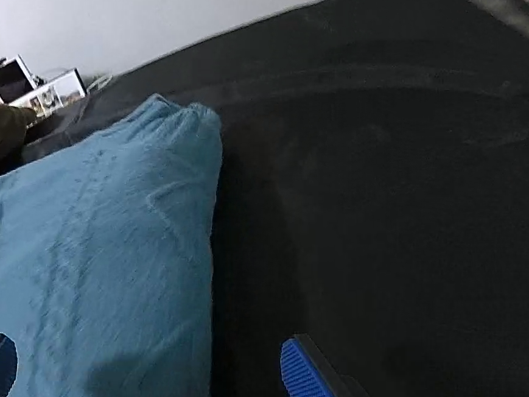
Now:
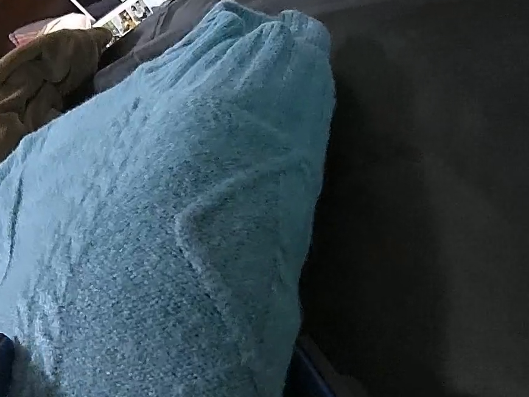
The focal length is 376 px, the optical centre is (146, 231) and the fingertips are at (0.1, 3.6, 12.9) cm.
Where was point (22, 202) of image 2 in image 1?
[1, 225]
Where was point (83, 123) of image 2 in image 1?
[54, 166]
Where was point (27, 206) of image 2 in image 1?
[6, 228]
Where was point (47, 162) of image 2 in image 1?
[22, 195]
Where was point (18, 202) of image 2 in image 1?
out of view
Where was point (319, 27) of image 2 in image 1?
[214, 115]
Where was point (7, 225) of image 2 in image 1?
out of view
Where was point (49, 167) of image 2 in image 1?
[25, 199]
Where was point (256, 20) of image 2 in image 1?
[175, 108]
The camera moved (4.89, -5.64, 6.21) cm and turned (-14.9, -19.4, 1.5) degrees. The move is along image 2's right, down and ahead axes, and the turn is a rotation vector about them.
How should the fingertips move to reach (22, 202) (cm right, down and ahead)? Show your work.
Same point in image 1: (1, 225)
Lens distortion: small
With the camera's turn undone = (1, 225) rotated by (14.9, 19.4, -1.5) degrees = (132, 130)
Disparity in x = 132 − 22 = 110 px
Pixels from centre = 132 − 146 = -14 px
Depth = (focal length × move right − pixels from centre × move ahead) ÷ disparity = (376 × 4.89 − (-14) × 6.21) ÷ 110 = (1838.64 − (-86.94)) ÷ 110 = 1925.58 ÷ 110 = 17.5 cm
Right of the camera ≈ -6.0 cm
Down from the camera ≈ -1.4 cm
Offset = (right, down, depth) − fingertips = (-6.0, -1.4, 17.5) − (0.1, 3.6, 12.9) = (-6.1, -5.0, 4.6) cm
Would closing now pinch that exact spot? no
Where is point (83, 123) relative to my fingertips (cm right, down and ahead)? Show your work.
Same point in image 1: (54, 166)
Lens distortion: small
With the camera's turn undone = (54, 166) rotated by (14.9, 19.4, -1.5) degrees = (179, 61)
Disparity in x = 179 − 83 = 96 px
Pixels from centre = 179 − 146 = 33 px
Depth = (focal length × move right − pixels from centre × move ahead) ÷ disparity = (376 × 4.89 − 33 × 6.21) ÷ 96 = (1838.64 − 204.93) ÷ 96 = 1633.71 ÷ 96 = 17.0 cm
Right of the camera ≈ -3.0 cm
Down from the camera ≈ -5.1 cm
Offset = (right, down, depth) − fingertips = (-3.0, -5.1, 17.0) − (0.1, 3.6, 12.9) = (-3.1, -8.7, 4.1) cm
Would closing now pinch that exact spot? no
